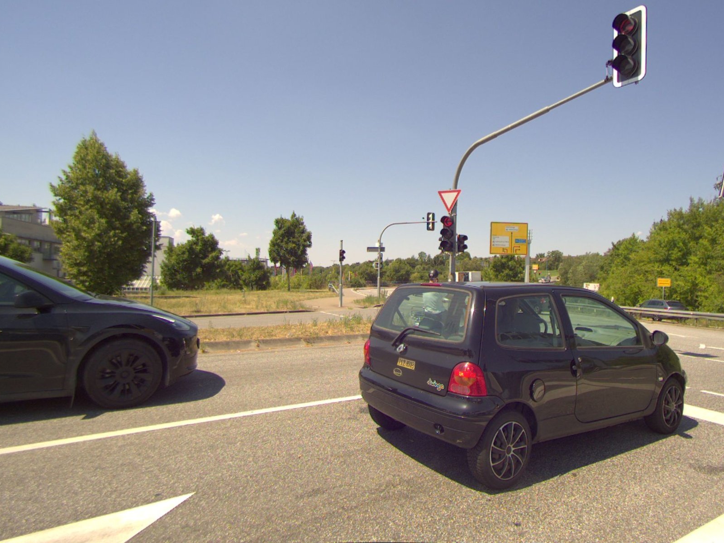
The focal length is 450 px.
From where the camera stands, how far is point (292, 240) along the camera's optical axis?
45.4m

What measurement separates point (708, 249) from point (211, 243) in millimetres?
43417

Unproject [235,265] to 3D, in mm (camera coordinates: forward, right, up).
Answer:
(66628, -18476, 834)

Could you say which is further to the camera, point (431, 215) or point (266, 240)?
point (266, 240)

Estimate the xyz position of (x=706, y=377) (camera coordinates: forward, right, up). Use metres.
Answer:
(6.74, 5.46, -1.61)

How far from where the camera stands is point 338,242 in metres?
23.3

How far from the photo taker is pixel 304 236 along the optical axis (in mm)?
46289

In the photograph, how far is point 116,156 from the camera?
25.1 m

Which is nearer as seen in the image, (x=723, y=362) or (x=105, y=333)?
(x=105, y=333)

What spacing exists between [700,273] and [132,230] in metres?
40.7

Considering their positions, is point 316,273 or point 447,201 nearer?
point 447,201

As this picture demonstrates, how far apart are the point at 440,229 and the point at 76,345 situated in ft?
37.5

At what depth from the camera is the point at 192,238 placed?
140 feet

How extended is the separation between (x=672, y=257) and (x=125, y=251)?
42333 millimetres

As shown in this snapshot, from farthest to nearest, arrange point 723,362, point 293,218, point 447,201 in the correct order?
point 293,218
point 447,201
point 723,362

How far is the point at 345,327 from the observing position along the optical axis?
10.4 m

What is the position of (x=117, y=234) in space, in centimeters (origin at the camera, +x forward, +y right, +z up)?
(2363, -1247, 182)

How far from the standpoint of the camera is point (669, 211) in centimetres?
4296

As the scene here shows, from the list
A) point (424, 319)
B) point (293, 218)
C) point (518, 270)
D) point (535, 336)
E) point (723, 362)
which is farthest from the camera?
point (518, 270)

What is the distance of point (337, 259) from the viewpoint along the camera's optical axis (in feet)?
76.2

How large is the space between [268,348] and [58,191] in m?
21.6

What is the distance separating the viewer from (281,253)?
147 ft

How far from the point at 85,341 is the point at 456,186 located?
39.2 ft
